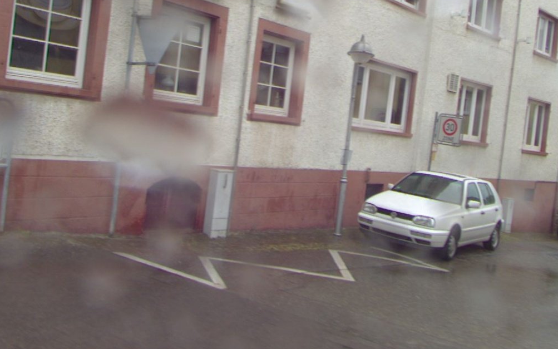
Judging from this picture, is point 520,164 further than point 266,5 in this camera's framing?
Yes

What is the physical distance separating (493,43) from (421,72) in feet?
10.5

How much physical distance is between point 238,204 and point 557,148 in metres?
13.4

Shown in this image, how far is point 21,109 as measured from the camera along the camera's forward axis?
620cm

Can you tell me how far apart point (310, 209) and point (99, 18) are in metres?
5.30

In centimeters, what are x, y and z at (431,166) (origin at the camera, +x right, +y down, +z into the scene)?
(370, -20, 1342)

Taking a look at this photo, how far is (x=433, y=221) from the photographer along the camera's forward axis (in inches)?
368

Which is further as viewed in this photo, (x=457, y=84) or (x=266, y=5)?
(x=457, y=84)

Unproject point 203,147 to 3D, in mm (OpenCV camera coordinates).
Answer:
(-1145, -402, 8273)

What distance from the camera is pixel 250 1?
8.55 meters

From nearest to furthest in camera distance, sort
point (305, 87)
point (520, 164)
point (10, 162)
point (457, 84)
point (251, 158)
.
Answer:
point (10, 162)
point (251, 158)
point (305, 87)
point (457, 84)
point (520, 164)

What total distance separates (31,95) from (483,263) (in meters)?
7.98

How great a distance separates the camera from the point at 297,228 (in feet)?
33.6

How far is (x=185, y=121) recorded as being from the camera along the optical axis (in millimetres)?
7976

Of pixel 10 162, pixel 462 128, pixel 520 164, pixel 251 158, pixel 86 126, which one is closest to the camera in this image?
pixel 10 162

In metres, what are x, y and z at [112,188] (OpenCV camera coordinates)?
(-2.20, 0.18, 7.24)

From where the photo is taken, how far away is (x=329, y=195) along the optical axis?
35.5ft

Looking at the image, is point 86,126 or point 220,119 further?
point 220,119

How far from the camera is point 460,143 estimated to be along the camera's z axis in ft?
41.1

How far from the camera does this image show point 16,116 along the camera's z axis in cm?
610

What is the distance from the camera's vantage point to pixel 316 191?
34.4 ft

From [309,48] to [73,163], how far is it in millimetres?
4790

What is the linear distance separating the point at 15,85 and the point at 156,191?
256 centimetres
